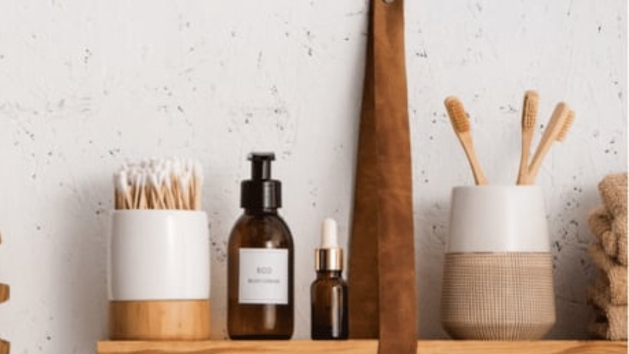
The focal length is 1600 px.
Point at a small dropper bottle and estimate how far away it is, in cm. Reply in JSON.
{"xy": [329, 288], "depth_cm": 115.7}
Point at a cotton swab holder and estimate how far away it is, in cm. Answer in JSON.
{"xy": [158, 255], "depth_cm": 112.5}
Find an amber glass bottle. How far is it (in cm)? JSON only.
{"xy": [260, 261], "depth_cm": 112.9}
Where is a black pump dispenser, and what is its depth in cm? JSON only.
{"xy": [260, 185], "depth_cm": 114.0}
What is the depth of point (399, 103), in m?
1.17
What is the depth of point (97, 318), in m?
1.20
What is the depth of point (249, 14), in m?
1.20
